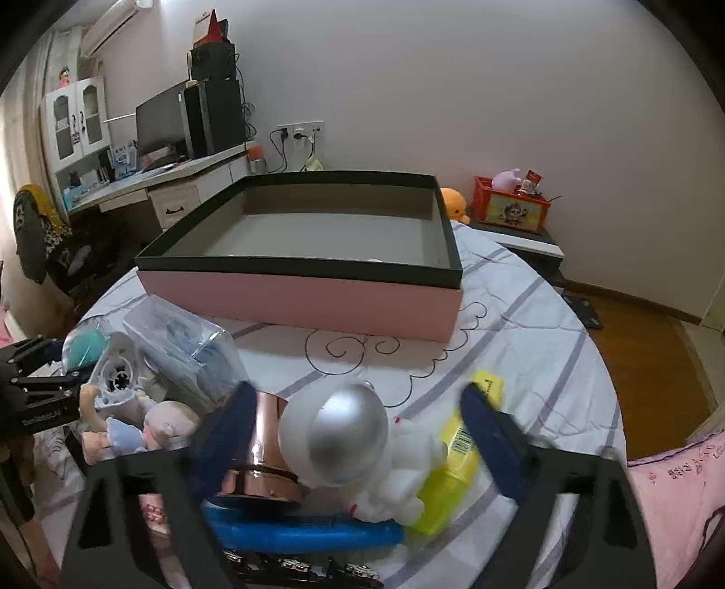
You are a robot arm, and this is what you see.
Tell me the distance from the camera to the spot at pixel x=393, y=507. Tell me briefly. Depth: 8.8 centimetres.
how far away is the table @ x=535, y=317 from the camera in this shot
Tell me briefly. The table @ x=535, y=317 sits about 20.2 centimetres away.
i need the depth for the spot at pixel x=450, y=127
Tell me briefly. Roughly 100.4 centimetres.
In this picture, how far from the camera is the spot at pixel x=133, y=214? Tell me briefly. It's about 170.5 centimetres away.
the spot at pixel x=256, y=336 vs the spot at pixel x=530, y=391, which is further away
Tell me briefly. That's the spot at pixel x=256, y=336.
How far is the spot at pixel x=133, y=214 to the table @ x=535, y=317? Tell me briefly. I'd say 266.1 centimetres.
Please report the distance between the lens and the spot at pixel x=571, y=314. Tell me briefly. It's 20.6 centimetres away.
